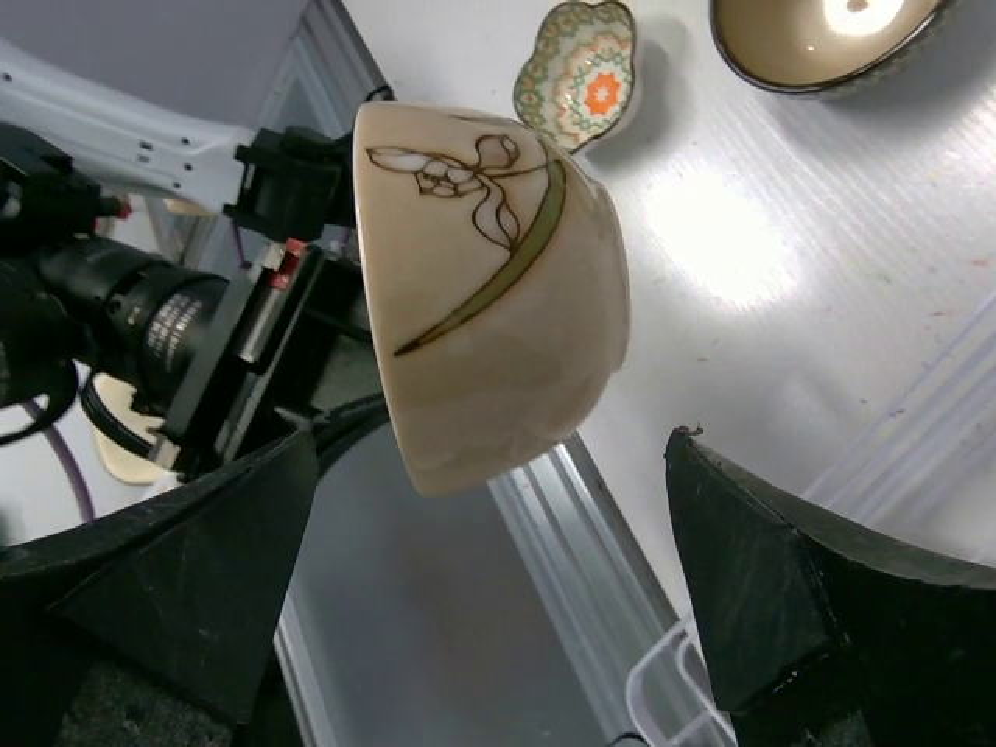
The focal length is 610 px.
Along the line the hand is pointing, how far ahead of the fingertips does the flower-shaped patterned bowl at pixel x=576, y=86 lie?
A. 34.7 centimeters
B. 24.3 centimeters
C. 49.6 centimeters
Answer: A.
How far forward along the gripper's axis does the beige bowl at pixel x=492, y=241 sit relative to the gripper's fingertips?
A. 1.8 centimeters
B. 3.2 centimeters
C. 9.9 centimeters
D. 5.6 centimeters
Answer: B.
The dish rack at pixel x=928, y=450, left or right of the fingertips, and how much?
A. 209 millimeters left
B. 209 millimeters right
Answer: B.
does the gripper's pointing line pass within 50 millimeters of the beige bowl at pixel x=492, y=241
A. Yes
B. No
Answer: A.
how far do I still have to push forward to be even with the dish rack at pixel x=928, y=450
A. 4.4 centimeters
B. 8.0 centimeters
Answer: B.
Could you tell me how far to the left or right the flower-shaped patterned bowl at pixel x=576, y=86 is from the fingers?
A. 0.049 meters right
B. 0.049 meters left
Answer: A.
